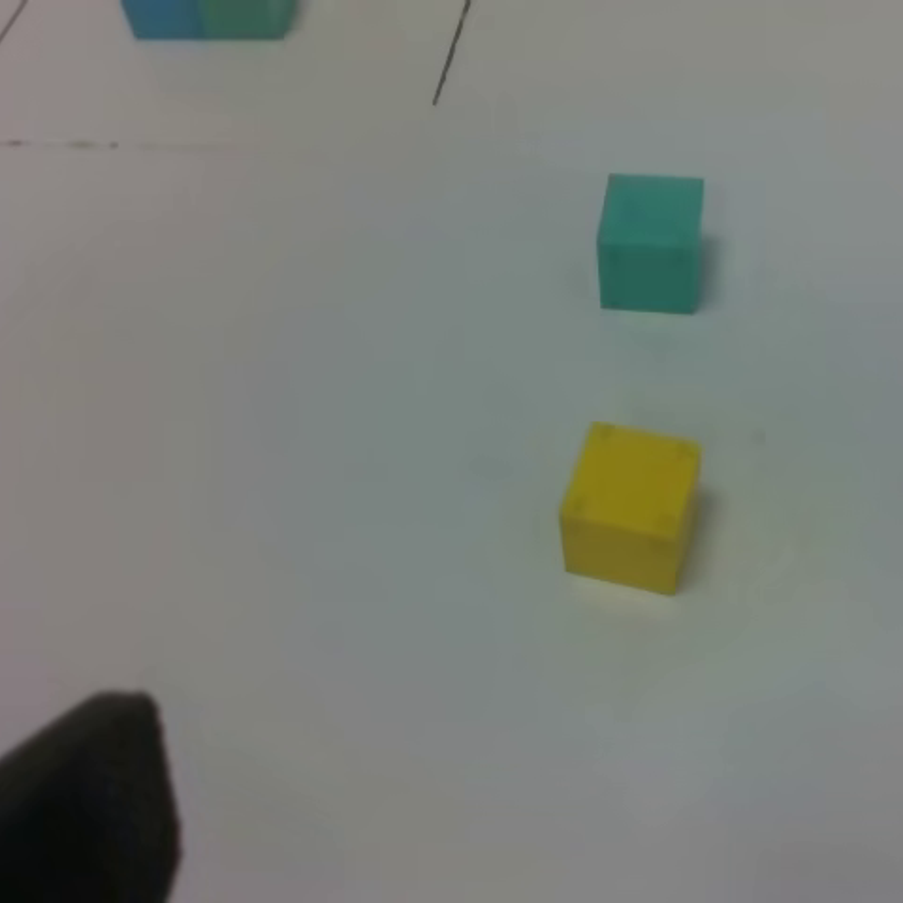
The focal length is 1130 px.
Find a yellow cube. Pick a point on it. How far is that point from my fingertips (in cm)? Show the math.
Where the fingertips would meet: pixel (625, 749), depth ≈ 12.0 cm
Yellow cube: pixel (633, 490), depth ≈ 38.5 cm
Forward = object depth - fingertip depth = 38.5 - 12.0 = 26.5 cm
Right of the fingertips ≈ 1.3 cm
Down from the fingertips ≈ -2.0 cm
Total distance = sqrt(forward^2 + right^2 + down^2) = sqrt(26.5^2 + 1.3^2 + (-2.0)^2) = 26.6 cm
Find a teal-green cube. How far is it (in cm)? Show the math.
Pixel: (649, 234)
Edge pixels: (647, 310), (651, 175)
Span in the image = sqrt((651 - 647)^2 + (310 - 175)^2) = 135 px
True span ≈ 5.6 cm
Depth = focal length * true span / span in the image = 1130 * 5.6 / 135 = 46.9 cm
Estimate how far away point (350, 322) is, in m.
0.497
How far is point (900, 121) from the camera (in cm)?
56.4
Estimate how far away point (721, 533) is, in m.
0.420
